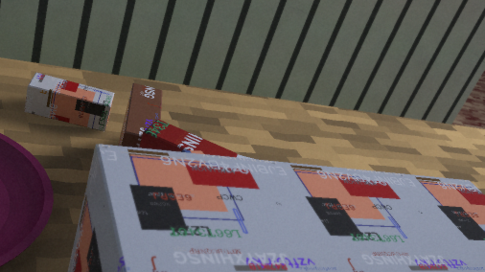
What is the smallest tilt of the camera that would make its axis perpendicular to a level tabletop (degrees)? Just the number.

63

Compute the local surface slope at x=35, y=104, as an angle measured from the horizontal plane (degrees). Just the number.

90

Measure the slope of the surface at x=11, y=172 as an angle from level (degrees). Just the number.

21

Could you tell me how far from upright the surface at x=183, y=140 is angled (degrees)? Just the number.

90

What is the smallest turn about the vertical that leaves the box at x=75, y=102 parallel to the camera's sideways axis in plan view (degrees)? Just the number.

5

